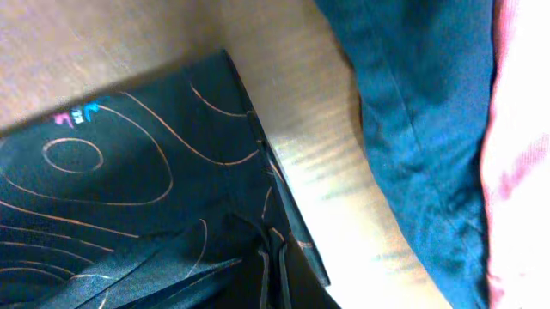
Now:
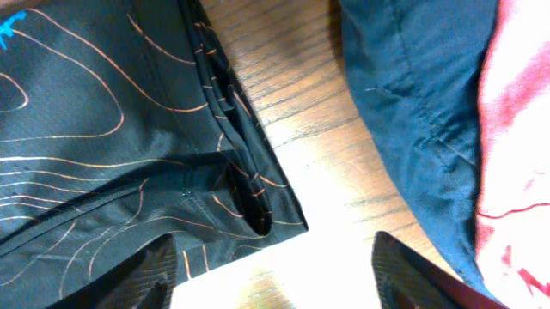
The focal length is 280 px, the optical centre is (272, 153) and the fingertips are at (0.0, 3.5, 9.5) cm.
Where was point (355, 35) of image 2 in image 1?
[374, 124]
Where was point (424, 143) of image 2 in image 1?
[434, 209]
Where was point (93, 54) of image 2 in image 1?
[156, 124]
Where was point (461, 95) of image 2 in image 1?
[465, 169]
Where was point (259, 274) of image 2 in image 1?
out of view
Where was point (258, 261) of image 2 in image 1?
out of view
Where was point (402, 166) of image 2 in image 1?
[416, 230]
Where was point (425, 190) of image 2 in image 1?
[438, 251]
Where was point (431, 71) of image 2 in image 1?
[439, 151]
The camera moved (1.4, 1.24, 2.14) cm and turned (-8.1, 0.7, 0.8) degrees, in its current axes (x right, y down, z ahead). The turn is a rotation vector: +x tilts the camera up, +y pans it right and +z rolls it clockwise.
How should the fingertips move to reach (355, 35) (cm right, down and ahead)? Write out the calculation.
Same point in image 1: (374, 124)
Lens distortion: small
Without the rotation = (374, 124) rotated by (8.1, -0.7, -0.8) degrees = (372, 82)
Disparity in y = 82 − 35 = 47 px
Pixels from centre = 82 − 153 = -71 px
Depth = (focal length × move down − pixels from centre × move ahead) ÷ disparity = (280 × 1.24 − (-71) × 2.14) ÷ 47 = (347.2 − (-151.94)) ÷ 47 = 499.14 ÷ 47 = 10.6 cm
Right of the camera = (x − centre x) × depth ÷ focal length = (355 − 272) × 10.6 ÷ 280 = 3.1 cm
Down from the camera = (y − centre y) × depth ÷ focal length = (35 − 153) × 10.6 ÷ 280 = -4.5 cm
Offset = (right, down, depth) − fingertips = (3.1, -4.5, 10.6) − (0.0, 3.5, 9.5) = (3.1, -8.0, 1.1) cm
Between the fingers? no
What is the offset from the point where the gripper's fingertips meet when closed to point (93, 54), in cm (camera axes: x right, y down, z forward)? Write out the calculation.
Same point in image 1: (156, 124)
Lens distortion: small
Without the rotation = (156, 124) rotated by (8.1, -0.7, -0.8) degrees = (148, 85)
Disparity in x = 148 − 93 = 55 px
Pixels from centre = 148 − 272 = -124 px
Depth = (focal length × move right − pixels from centre × move ahead) ÷ disparity = (280 × 1.4 − (-124) × 2.14) ÷ 55 = (392 − (-265.36)) ÷ 55 = 657.36 ÷ 55 = 12.0 cm
Right of the camera = (x − centre x) × depth ÷ focal length = (93 − 272) × 12.0 ÷ 280 = -7.7 cm
Down from the camera = (y − centre y) × depth ÷ focal length = (54 − 153) × 12.0 ÷ 280 = -4.2 cm
Offset = (right, down, depth) − fingertips = (-7.7, -4.2, 12.0) − (0.0, 3.5, 9.5) = (-7.7, -7.7, 2.5) cm
Between the fingers? no
